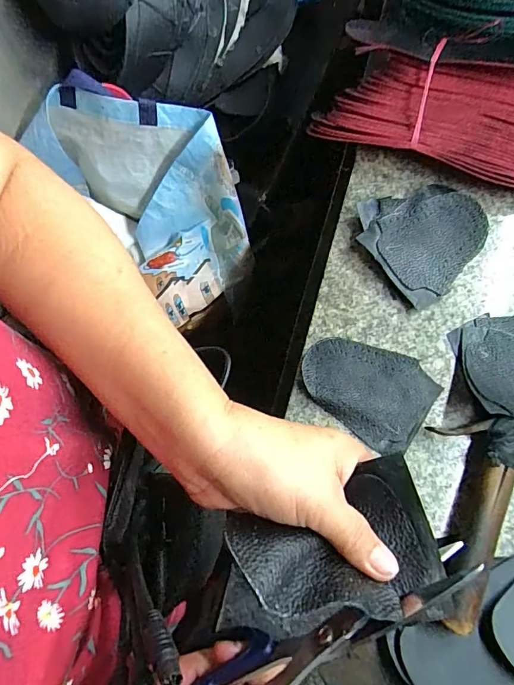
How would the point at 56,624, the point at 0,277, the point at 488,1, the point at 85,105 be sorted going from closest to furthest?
the point at 56,624 < the point at 0,277 < the point at 488,1 < the point at 85,105

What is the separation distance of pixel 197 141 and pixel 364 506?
0.50 metres

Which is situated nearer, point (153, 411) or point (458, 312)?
point (153, 411)

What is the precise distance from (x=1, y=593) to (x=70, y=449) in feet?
0.24

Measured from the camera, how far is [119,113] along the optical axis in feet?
1.91

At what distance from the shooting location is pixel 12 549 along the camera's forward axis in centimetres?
20.3

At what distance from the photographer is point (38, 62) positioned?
0.63 meters

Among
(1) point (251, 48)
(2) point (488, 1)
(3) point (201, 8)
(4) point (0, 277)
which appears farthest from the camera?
(1) point (251, 48)

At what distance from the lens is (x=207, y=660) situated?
24.2 cm

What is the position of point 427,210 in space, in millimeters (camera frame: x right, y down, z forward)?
(176, -137, 451)

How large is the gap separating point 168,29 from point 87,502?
2.076 feet

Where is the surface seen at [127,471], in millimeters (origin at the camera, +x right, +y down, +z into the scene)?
(-82, 82, 275)

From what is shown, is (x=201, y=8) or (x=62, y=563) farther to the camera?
(x=201, y=8)

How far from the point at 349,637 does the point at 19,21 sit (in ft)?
2.48

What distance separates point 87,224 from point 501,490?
38.4cm

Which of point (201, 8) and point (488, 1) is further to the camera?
point (201, 8)

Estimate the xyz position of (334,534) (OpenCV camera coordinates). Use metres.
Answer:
(0.038, 0.095, 0.215)

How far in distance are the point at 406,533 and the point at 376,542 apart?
0.02 meters

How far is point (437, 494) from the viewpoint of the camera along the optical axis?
15.48 inches

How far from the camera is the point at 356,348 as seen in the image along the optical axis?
424 mm

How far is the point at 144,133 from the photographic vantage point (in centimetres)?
60.4

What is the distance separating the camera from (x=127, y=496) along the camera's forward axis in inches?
10.66

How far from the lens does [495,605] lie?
371mm
